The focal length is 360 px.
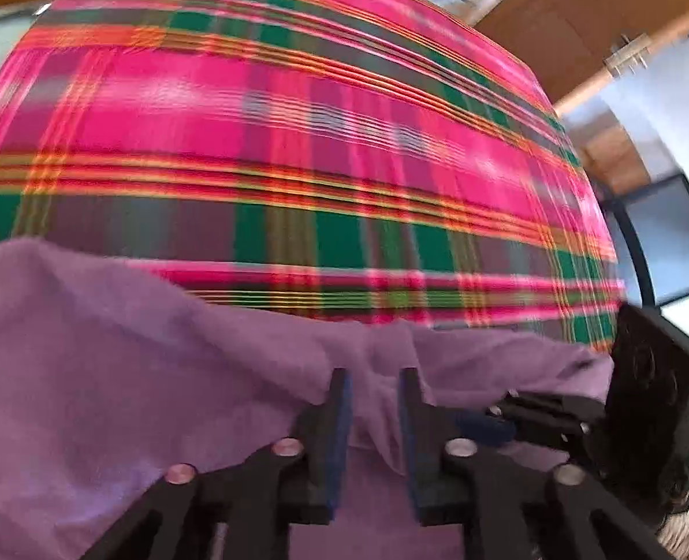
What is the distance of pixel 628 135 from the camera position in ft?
3.031

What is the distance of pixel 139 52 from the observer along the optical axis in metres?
0.189

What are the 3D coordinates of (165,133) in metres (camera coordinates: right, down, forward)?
(-0.111, -0.089, 0.184)

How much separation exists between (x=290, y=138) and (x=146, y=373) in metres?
0.170

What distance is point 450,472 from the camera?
7.2 cm

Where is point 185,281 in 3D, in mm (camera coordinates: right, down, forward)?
(-81, 0, 167)

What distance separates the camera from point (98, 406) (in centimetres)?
11.2

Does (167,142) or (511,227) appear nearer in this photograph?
(167,142)

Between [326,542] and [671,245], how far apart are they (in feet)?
4.251

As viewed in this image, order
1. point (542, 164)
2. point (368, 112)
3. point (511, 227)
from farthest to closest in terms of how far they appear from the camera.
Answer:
1. point (542, 164)
2. point (511, 227)
3. point (368, 112)

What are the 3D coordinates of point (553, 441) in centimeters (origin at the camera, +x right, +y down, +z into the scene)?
(12.3, 9.7, 16.8)

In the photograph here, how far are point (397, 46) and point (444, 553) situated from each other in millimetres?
462

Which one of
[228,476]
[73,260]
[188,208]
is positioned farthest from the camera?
[188,208]

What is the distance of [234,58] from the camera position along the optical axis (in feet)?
0.738

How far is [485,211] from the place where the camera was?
11.58 inches

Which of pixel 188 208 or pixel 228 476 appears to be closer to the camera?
pixel 228 476

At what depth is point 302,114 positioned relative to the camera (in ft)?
0.773

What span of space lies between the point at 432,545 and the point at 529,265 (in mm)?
254

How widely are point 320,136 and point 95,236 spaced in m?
0.161

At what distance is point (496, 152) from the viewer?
342mm

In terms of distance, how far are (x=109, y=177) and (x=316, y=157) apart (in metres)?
0.134

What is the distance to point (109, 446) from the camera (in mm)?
110
